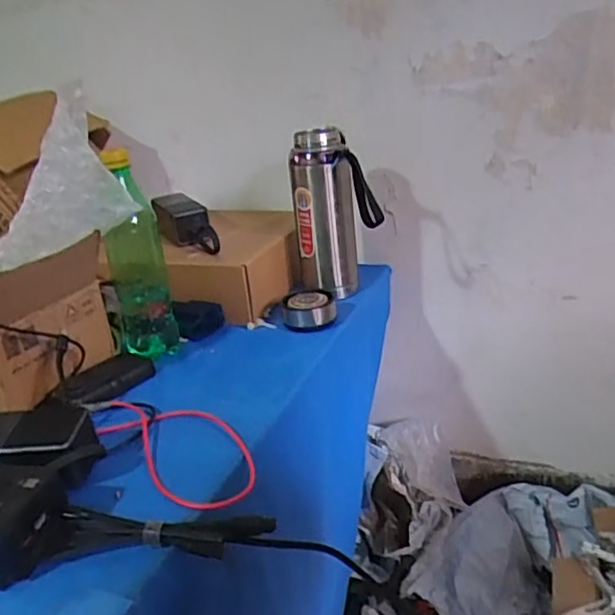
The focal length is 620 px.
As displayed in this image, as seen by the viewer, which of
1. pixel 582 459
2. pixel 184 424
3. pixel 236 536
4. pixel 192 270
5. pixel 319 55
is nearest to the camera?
pixel 236 536

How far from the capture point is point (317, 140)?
755 millimetres

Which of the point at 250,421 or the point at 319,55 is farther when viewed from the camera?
the point at 319,55

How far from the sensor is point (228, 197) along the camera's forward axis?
3.512 feet

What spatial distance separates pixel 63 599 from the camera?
411 mm

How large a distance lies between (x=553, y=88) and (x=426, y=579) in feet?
2.355

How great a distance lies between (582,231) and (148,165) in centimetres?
68.9

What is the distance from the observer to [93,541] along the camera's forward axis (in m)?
0.446

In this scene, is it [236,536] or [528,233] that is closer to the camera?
[236,536]

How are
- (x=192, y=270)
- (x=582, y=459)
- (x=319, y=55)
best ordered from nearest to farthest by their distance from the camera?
(x=192, y=270) → (x=319, y=55) → (x=582, y=459)

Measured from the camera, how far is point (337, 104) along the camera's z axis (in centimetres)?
89.6

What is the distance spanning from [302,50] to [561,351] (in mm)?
561

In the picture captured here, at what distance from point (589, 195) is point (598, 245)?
6.7 centimetres

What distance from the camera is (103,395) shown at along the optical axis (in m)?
0.634

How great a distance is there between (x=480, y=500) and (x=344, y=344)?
40.5 centimetres

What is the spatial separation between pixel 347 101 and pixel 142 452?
57.3 centimetres

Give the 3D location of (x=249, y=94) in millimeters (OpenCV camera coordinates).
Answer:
(-88, -322, 942)

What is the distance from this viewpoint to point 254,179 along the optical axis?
3.379ft

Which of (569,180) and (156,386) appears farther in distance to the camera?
(569,180)

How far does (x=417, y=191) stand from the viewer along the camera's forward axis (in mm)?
878

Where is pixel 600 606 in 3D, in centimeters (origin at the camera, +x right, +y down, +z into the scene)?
(37.8, 38.5, 80.1)

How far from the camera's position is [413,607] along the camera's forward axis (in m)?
0.940

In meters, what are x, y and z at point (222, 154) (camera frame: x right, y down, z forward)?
(-0.139, -0.250, 1.013)
